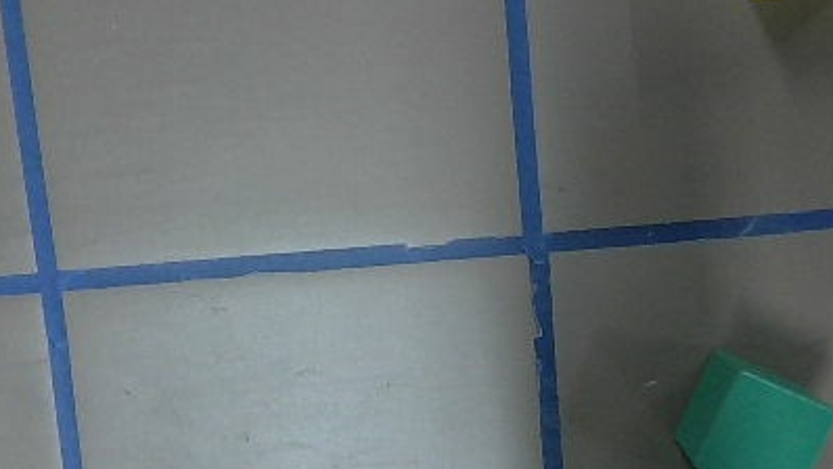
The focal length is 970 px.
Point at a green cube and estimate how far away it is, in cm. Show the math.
Position in the image: (754, 430)
Edge pixels: (691, 401), (820, 458)
Size in pixels = √((820 − 691)² + (458 − 401)²) = 141 px
Actual size ≈ 6.2 cm
Distance from the camera = focal length × actual size / size in pixels = 970 × 6.2 / 141 = 42.7 cm
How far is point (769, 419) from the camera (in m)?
0.433
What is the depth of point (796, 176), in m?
0.471
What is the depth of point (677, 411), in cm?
48.4
